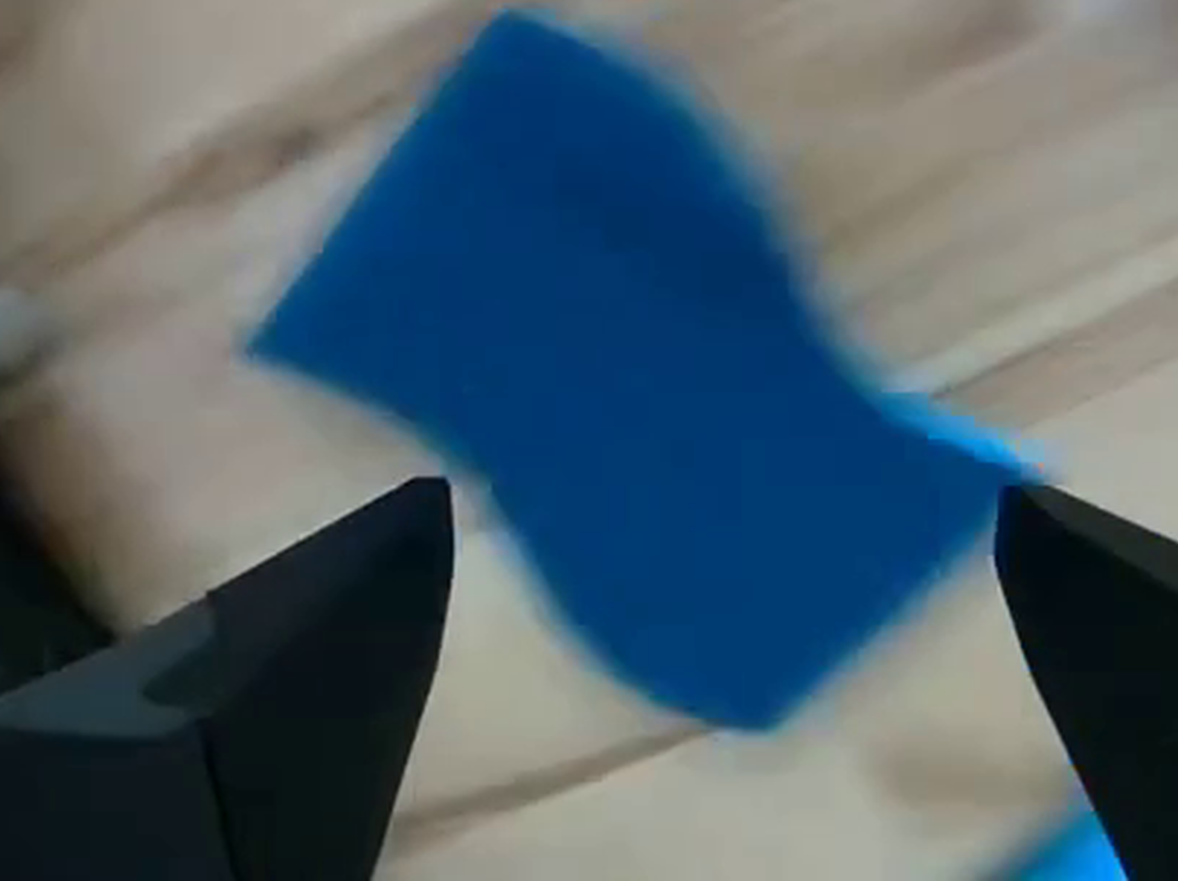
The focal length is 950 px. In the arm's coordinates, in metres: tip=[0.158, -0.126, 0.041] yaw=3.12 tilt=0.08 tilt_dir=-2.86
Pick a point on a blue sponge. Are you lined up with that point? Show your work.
Blue sponge: pixel (635, 475)
Where the gripper would land: (700, 402)
Offset right in the picture ≈ -0.011 m
Offset up in the picture ≈ -0.013 m
Picture right, in the arm's axes = (cos(yaw), sin(yaw)) = (cos(3.12), sin(3.12)) = (-1.000, 0.022)
Picture up, in the arm's axes = (-sin(yaw), cos(yaw)) = (-0.022, -1.000)
Move = offset right × picture right + offset up × picture up = -0.011 × (-1.000, 0.022) + (-0.013) × (-0.022, -1.000) = (0.011, 0.013) m
New position = tip + move = (0.158, -0.126) + (0.011, 0.013) = (0.169, -0.113) m
Length of the move = √(0.011² + 0.013²) = 0.017 m
Lined up (within 0.02 m)? 0.017 < 0.02, so yes
